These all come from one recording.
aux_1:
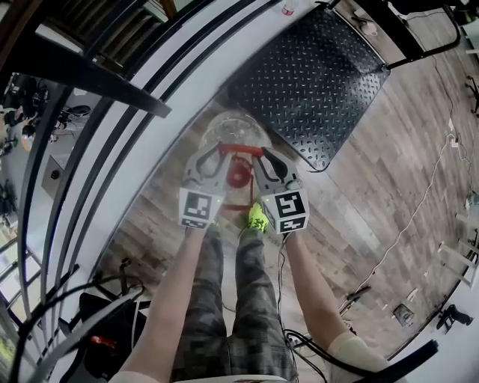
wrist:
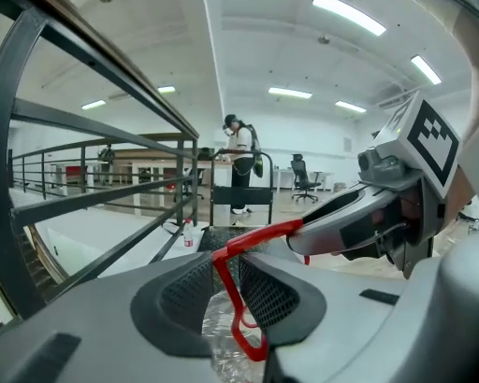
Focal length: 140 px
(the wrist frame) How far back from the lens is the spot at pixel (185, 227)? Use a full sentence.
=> Judging by eye, the spot at pixel (185, 227) is 0.91 metres from the camera.
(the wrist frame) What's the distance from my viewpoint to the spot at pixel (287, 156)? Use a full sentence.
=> The camera is separated from the spot at pixel (287, 156) by 5.16 metres.
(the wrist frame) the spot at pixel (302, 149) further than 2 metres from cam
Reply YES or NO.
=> YES
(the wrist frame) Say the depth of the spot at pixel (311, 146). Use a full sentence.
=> Relative to the camera, the spot at pixel (311, 146) sits at a depth of 5.11 metres.
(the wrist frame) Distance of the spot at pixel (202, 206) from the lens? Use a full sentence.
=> The spot at pixel (202, 206) lies at roughly 2.46 metres from the camera.
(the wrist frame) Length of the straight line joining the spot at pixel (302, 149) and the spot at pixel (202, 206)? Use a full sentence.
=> From the spot at pixel (302, 149) to the spot at pixel (202, 206) it is 4.47 metres.
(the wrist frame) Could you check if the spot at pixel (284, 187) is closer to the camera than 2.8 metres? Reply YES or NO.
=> NO
